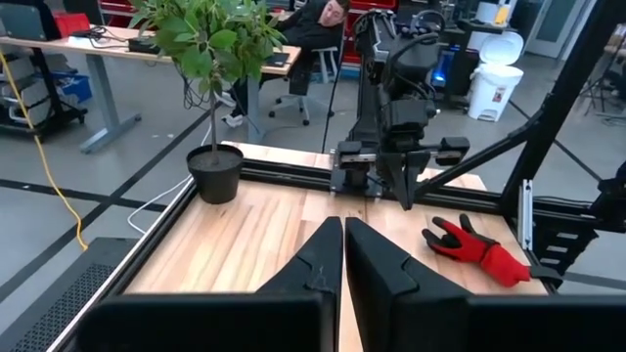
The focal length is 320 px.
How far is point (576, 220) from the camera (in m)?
0.737
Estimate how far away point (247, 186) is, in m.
0.772
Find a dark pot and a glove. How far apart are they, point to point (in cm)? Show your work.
Dark pot: pixel (216, 177), depth ≈ 65.4 cm
Glove: pixel (462, 244), depth ≈ 60.1 cm
Difference across the image ≈ 50.1 cm
Depth difference = 65.4 - 60.1 = 5.3 cm
Straight-line distance = √(difference across the image² + depth difference²) = √(50.1² + 5.3²) = 50.4 cm
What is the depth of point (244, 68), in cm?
54.8
